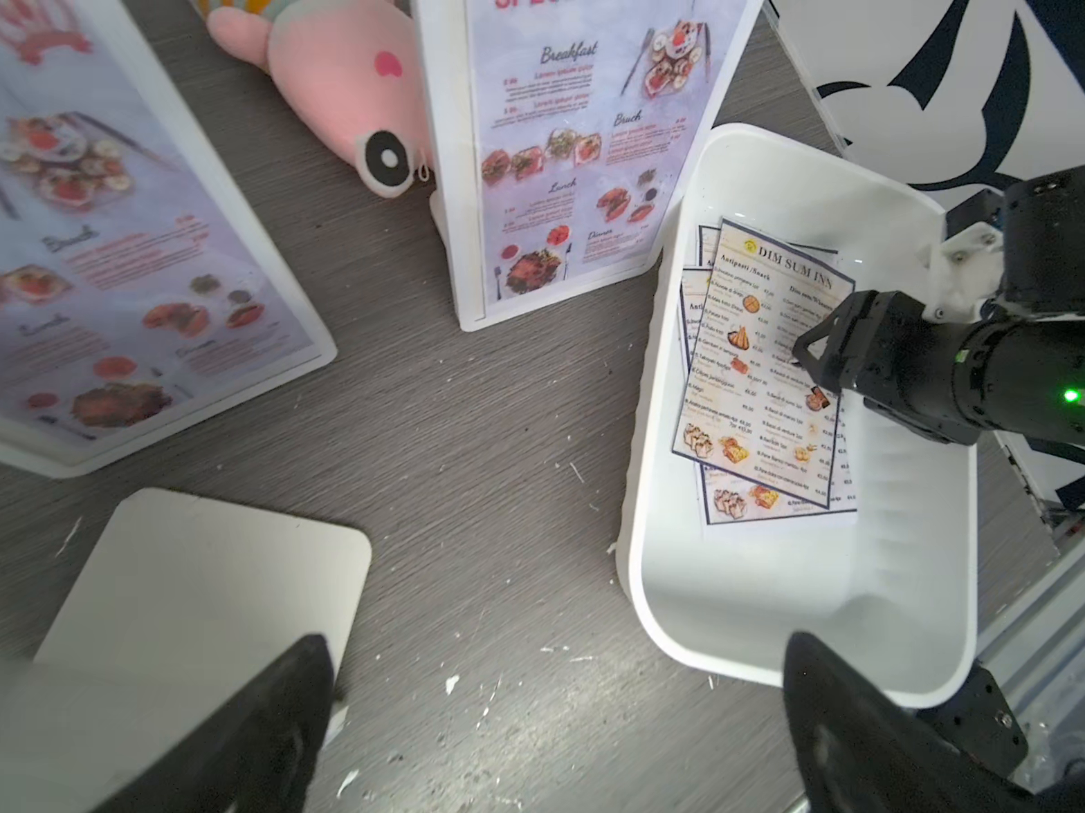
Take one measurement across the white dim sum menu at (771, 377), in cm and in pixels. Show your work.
Actual span ≈ 20.4 cm
Edges: (751, 481), (797, 251)
Apparent span = √((797 − 751)² + (481 − 251)²) = 235 px
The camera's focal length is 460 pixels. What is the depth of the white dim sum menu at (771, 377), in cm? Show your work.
Depth = focal length × actual span ÷ apparent span = 460 × 20.4 ÷ 235 = 39.9 cm
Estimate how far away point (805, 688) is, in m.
0.087
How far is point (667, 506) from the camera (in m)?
0.351
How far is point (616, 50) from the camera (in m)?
0.212
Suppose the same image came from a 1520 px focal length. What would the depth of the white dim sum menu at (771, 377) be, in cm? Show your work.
Depth = focal length × actual span ÷ apparent span = 1520 × 20.4 ÷ 235 = 131.9 cm
